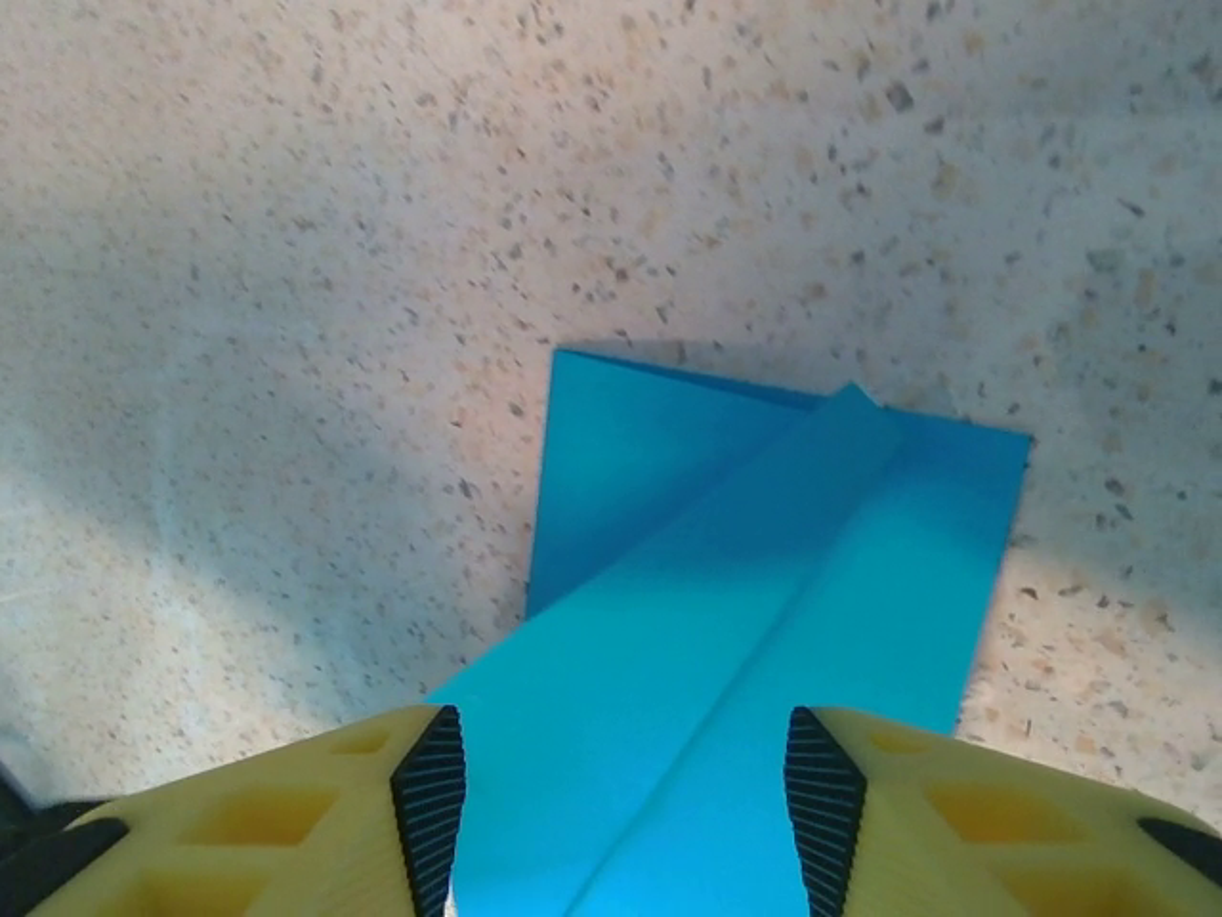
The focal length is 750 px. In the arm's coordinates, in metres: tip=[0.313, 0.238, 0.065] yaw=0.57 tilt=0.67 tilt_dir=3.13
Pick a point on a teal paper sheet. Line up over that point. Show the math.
Teal paper sheet: pixel (757, 553)
Going straight down, the gripper lands at: (781, 628)
Offset right in the picture ≈ -0.006 m
Offset up in the picture ≈ 0.013 m
Picture right, in the arm's axes = (cos(yaw), sin(yaw)) = (cos(0.57), sin(0.57)) = (0.842, 0.540)
Picture up, in the arm's axes = (-sin(yaw), cos(yaw)) = (-0.540, 0.842)
Move = offset right × picture right + offset up × picture up = -0.006 × (0.842, 0.540) + 0.013 × (-0.540, 0.842) = (-0.012, 0.008) m
Goal = tip + move = (0.313, 0.238) + (-0.012, 0.008) = (0.301, 0.246) m
Length of the move = √((-0.012)² + 0.008²) = 0.014 m
Already lined up (within 0.02 m)? 0.014 < 0.02, so yes
